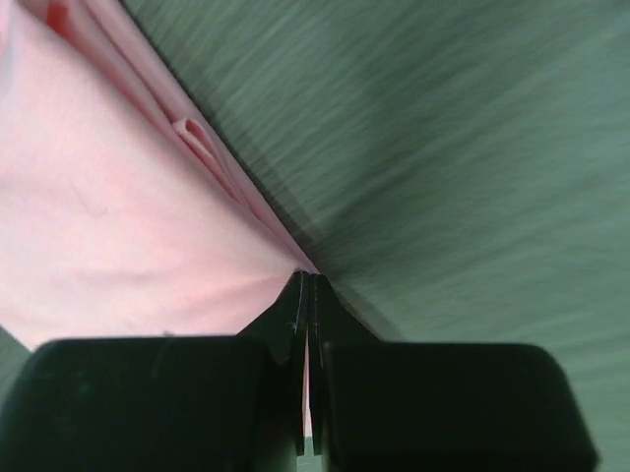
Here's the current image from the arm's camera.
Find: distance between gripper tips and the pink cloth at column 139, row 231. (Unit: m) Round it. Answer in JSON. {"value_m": 0.08}
